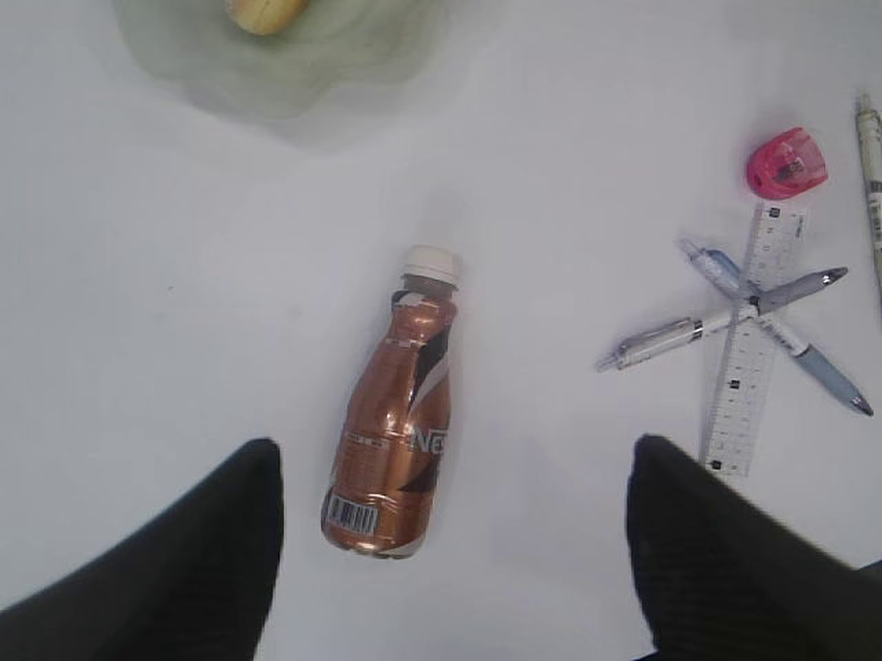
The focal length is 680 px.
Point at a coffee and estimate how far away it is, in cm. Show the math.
Position in the image: (400, 428)
Edges: (366, 555), (440, 248)
Apparent span = √((440 − 366)² + (555 − 248)²) = 316 px
Actual span ≈ 16.4 cm
Depth = focal length × actual span ÷ apparent span = 680 × 16.4 ÷ 316 = 35.3 cm
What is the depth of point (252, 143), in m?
0.415
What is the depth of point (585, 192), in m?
0.414
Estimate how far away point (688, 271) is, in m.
0.411
